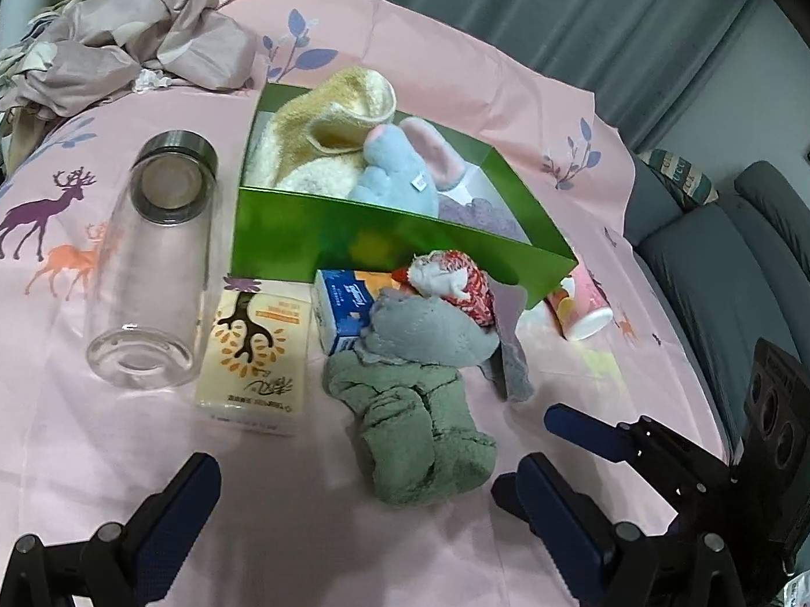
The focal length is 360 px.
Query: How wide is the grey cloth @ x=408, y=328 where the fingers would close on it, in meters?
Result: ~0.03m
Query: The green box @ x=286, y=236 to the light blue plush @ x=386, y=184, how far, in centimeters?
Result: ~7cm
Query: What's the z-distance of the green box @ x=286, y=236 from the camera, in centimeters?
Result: ~19cm
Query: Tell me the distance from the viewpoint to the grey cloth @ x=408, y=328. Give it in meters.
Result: ~0.18m
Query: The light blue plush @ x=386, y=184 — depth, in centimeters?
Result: ~20cm
